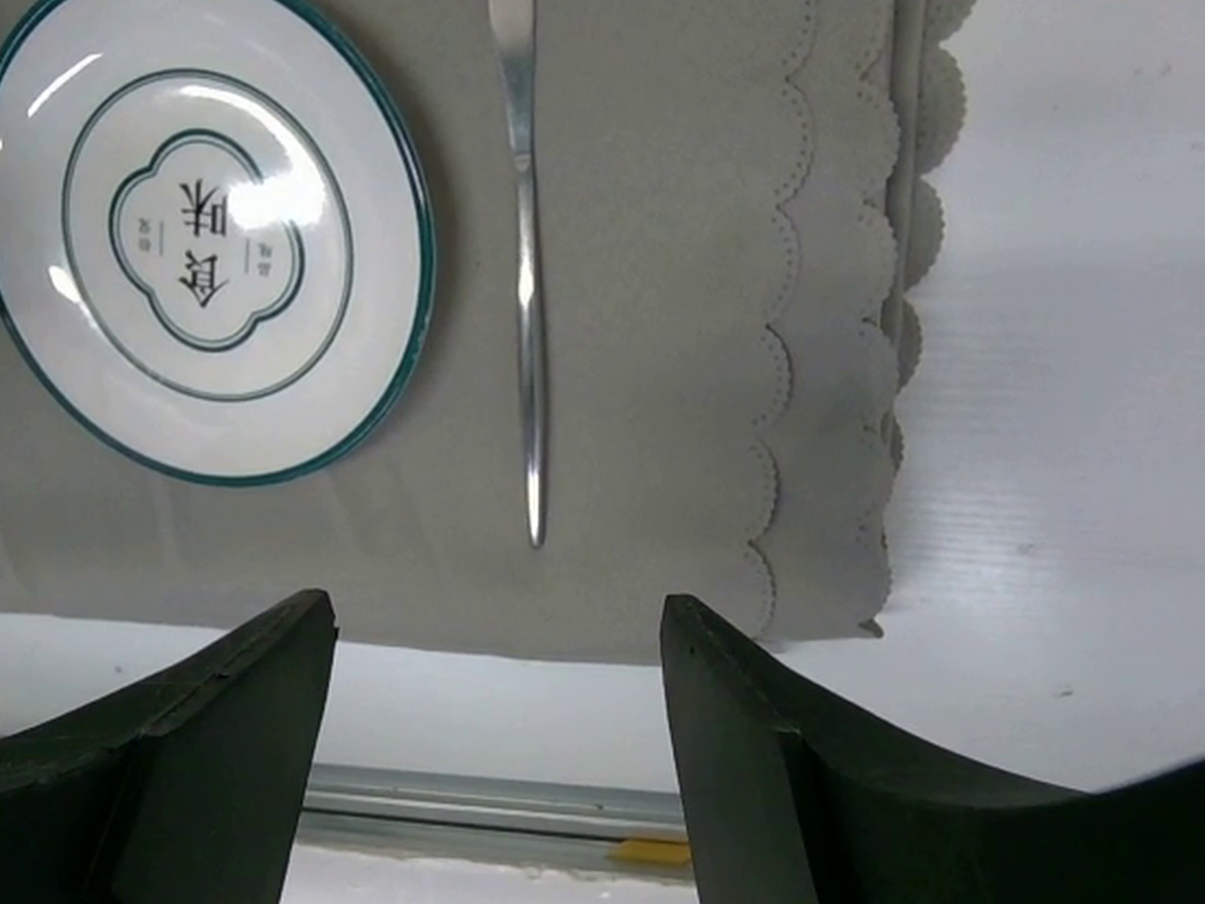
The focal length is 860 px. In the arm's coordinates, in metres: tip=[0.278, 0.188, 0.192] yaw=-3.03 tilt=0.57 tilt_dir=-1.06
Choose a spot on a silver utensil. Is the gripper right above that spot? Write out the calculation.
Silver utensil: at (515, 35)
Spot straight below the gripper: (627, 400)
Error right in the picture ≈ -0.040 m
Error up in the picture ≈ 0.116 m
Picture right, in the arm's axes = (cos(yaw), sin(yaw)) = (cos(-3.03), sin(-3.03)) = (-0.994, -0.111)
Picture up, in the arm's axes = (-sin(yaw), cos(yaw)) = (0.111, -0.994)
Move = error right × picture right + error up × picture up = -0.040 × (-0.994, -0.111) + 0.116 × (0.111, -0.994) = (0.053, -0.111) m
New position = tip + move = (0.278, 0.188) + (0.053, -0.111) = (0.331, 0.077) m
Length of the move = √(0.053² + (-0.111)²) = 0.123 m
Lined up (within 0.02 m)? 0.123 ≥ 0.02, so no
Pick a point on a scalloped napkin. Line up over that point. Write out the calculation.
Scalloped napkin: at (717, 133)
Spot straight below the gripper: (627, 400)
Error right in the picture ≈ 0.025 m
Error up in the picture ≈ 0.086 m
Picture right, in the arm's axes = (cos(yaw), sin(yaw)) = (cos(-3.03), sin(-3.03)) = (-0.994, -0.111)
Picture up, in the arm's axes = (-sin(yaw), cos(yaw)) = (0.111, -0.994)
Move = error right × picture right + error up × picture up = 0.025 × (-0.994, -0.111) + 0.086 × (0.111, -0.994) = (-0.015, -0.088) m
New position = tip + move = (0.278, 0.188) + (-0.015, -0.088) = (0.263, 0.100) m
Length of the move = √((-0.015)² + (-0.088)²) = 0.089 m
Lined up before moving (within 0.02 m)? 0.089 ≥ 0.02, so no
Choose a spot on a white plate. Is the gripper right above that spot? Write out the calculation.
White plate: at (205, 236)
Spot straight below the gripper: (627, 400)
Error right in the picture ≈ -0.157 m
Error up in the picture ≈ 0.054 m
Picture right, in the arm's axes = (cos(yaw), sin(yaw)) = (cos(-3.03), sin(-3.03)) = (-0.994, -0.111)
Picture up, in the arm's axes = (-sin(yaw), cos(yaw)) = (0.111, -0.994)
Move = error right × picture right + error up × picture up = -0.157 × (-0.994, -0.111) + 0.054 × (0.111, -0.994) = (0.162, -0.036) m
New position = tip + move = (0.278, 0.188) + (0.162, -0.036) = (0.440, 0.152) m
Length of the move = √(0.162² + (-0.036)²) = 0.166 m
Lined up (within 0.02 m)? 0.166 ≥ 0.02, so no
